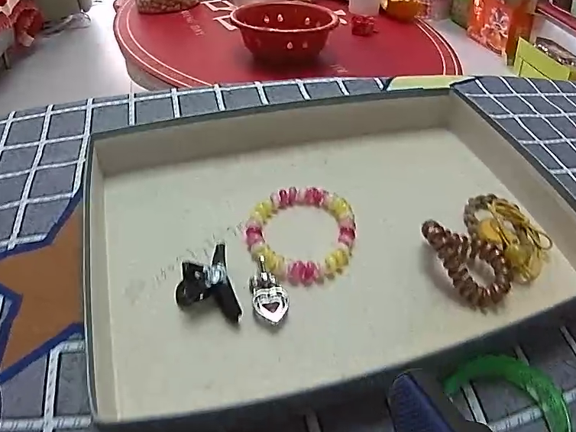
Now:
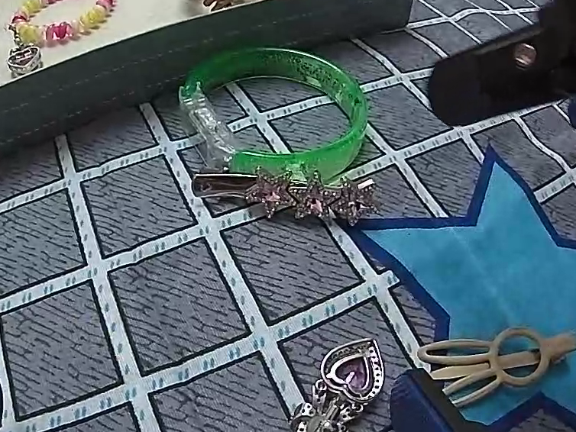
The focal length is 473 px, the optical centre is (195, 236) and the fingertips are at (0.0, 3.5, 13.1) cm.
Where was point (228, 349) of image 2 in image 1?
out of view
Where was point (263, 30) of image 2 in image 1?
[506, 332]
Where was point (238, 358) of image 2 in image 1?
out of view
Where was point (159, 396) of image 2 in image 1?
out of view
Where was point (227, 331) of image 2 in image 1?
out of view
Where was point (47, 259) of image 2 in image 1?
out of view
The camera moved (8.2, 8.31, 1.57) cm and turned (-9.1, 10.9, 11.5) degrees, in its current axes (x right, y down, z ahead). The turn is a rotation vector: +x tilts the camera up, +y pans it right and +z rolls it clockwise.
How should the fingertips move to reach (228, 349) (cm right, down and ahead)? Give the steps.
Same point in image 1: out of view, so can't triangulate
Estimated depth ≈ 13.1 cm
Right of the camera = (x − centre x) × depth ÷ focal length = (228 − 195) × 13.1 ÷ 473 = 0.9 cm
Down from the camera = (y − centre y) × depth ÷ focal length = (349 − 236) × 13.1 ÷ 473 = 3.1 cm
From the fingertips = (right, down, depth) − fingertips = (0.9, 3.1, 13.1) − (0.0, 3.5, 13.1) = (0.9, -0.4, 0.0) cm
Would the fingertips close on that exact spot? yes
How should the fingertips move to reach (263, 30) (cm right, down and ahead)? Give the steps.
Same point in image 1: (506, 332)
Lens distortion: too large to triangulate
Estimated depth ≈ 19.5 cm
Right of the camera ≈ 3.0 cm
Down from the camera ≈ -9.2 cm
From the fingertips = (right, down, depth) − fingertips = (3.0, -9.2, 19.5) − (0.0, 3.5, 13.1) = (3.0, -12.7, 6.4) cm
Would the fingertips close on that exact spot? no
